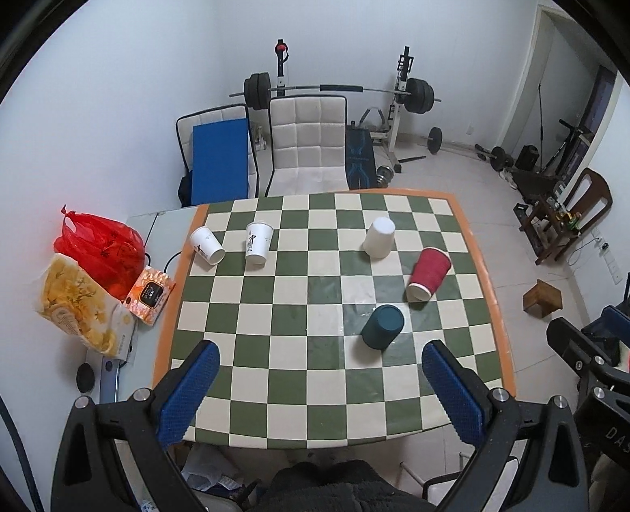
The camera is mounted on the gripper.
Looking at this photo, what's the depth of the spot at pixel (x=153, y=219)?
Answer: Roughly 73.9 cm
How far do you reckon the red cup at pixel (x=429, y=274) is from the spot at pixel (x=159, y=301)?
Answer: Roughly 65.7 cm
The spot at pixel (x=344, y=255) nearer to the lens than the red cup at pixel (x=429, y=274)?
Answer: No
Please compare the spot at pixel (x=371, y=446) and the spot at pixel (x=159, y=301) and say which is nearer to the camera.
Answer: The spot at pixel (x=159, y=301)
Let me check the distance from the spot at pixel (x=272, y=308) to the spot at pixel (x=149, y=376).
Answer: Roughly 36.0 cm
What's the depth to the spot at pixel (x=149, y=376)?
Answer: Roughly 44.7 cm
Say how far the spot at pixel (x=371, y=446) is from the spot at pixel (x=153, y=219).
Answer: Roughly 130.8 cm
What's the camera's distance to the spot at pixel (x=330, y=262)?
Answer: Roughly 62.6 cm
